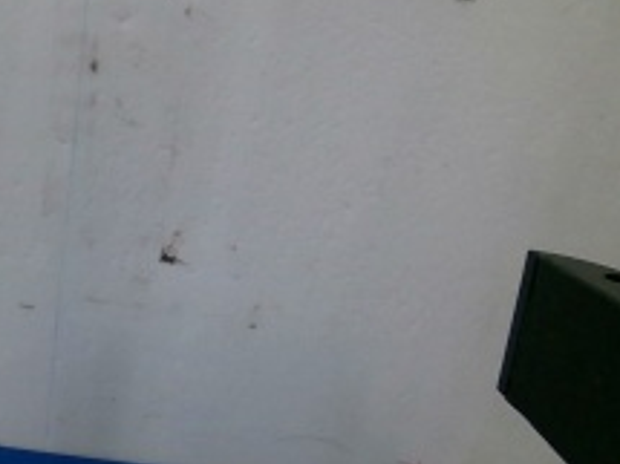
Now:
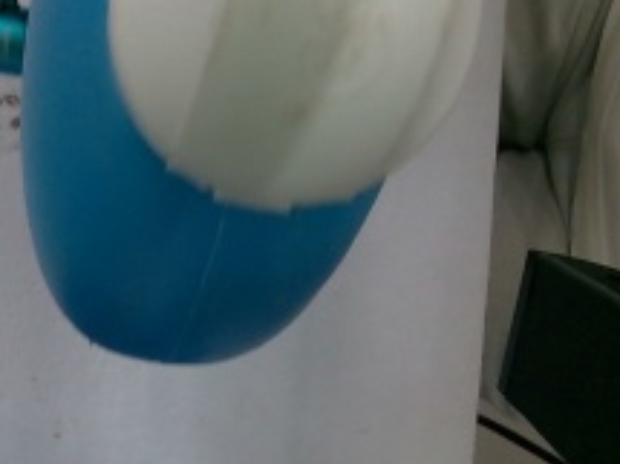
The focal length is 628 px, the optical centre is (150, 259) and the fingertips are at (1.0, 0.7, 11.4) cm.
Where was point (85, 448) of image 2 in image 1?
[285, 346]
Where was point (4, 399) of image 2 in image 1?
[190, 270]
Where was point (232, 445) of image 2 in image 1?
[471, 364]
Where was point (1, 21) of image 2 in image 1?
out of view
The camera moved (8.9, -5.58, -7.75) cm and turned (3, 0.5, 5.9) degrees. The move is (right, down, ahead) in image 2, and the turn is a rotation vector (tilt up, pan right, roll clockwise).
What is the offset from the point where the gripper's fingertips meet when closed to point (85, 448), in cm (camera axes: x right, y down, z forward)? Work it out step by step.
Match in image 1: (285, 346)
Lens distortion: small
Without the rotation = (285, 346) rotated by (-3, -0.5, -5.9) degrees = (290, 365)
Disparity in x = 290 − 85 = 205 px
Pixels from centre = 290 − 150 = 140 px
Depth = (focal length × move right − pixels from centre × move ahead) ÷ disparity = (628 × 8.9 − 140 × (-7.75)) ÷ 205 = (5589.2 − (-1085)) ÷ 205 = 6674.2 ÷ 205 = 32.6 cm
Right of the camera = (x − centre x) × depth ÷ focal length = (85 − 150) × 32.6 ÷ 628 = -3.4 cm
Down from the camera = (y − centre y) × depth ÷ focal length = (448 − 259) × 32.6 ÷ 628 = 9.8 cm
Offset = (right, down, depth) − fingertips = (-3.4, 9.8, 32.6) − (1.0, 0.7, 11.4) = (-4.4, 9.1, 21.2) cm
Would the fingertips close on that exact spot? no
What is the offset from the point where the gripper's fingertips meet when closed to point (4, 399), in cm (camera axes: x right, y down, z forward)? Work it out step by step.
Match in image 1: (190, 270)
Lens distortion: small
Without the rotation = (190, 270) rotated by (-3, -0.5, -5.9) degrees = (187, 299)
Disparity in x = 187 − 4 = 183 px
Pixels from centre = 187 − 150 = 37 px
Depth = (focal length × move right − pixels from centre × move ahead) ÷ disparity = (628 × 8.9 − 37 × (-7.75)) ÷ 183 = (5589.2 − (-286.75)) ÷ 183 = 5875.95 ÷ 183 = 32.1 cm
Right of the camera = (x − centre x) × depth ÷ focal length = (4 − 150) × 32.1 ÷ 628 = -7.5 cm
Down from the camera = (y − centre y) × depth ÷ focal length = (399 − 259) × 32.1 ÷ 628 = 7.2 cm
Offset = (right, down, depth) − fingertips = (-7.5, 7.2, 32.1) − (1.0, 0.7, 11.4) = (-8.5, 6.5, 20.7) cm
Would the fingertips close on that exact spot? no
